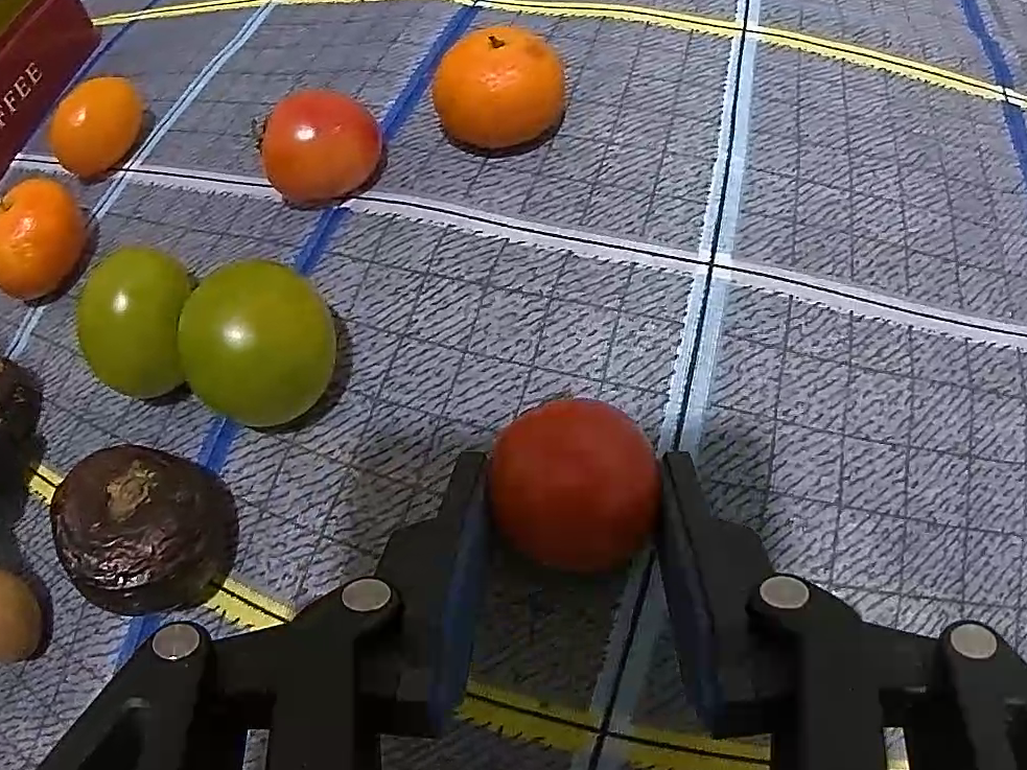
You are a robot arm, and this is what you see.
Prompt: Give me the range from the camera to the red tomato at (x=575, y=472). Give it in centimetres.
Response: 10.2 centimetres

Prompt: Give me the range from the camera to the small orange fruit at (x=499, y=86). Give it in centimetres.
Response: 16.4 centimetres

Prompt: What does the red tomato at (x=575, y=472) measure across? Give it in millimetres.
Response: 29 millimetres

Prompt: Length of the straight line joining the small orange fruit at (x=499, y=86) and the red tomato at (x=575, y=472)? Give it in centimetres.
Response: 10.8 centimetres

